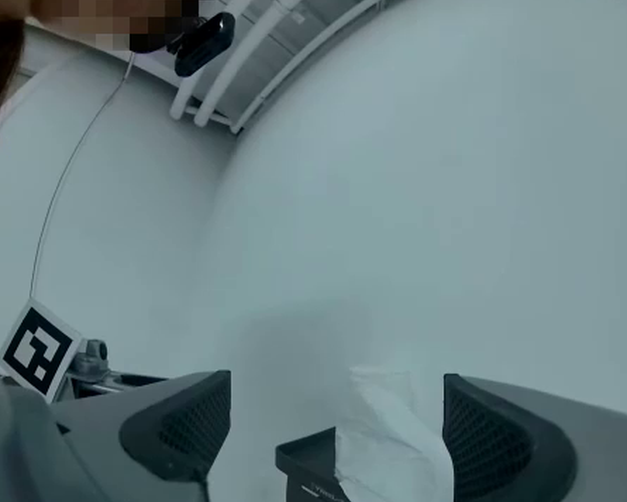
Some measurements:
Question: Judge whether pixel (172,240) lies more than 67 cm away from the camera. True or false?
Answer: True.

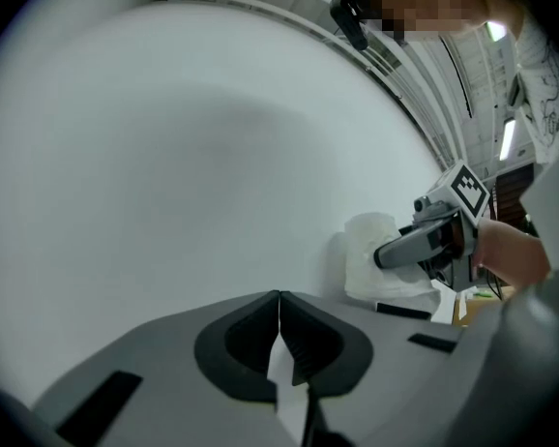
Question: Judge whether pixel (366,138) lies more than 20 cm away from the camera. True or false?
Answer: True.

